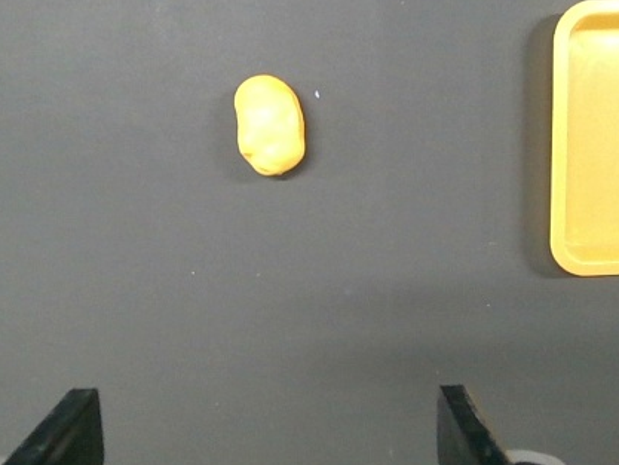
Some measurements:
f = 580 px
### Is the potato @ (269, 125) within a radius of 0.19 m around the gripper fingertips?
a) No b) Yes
a)

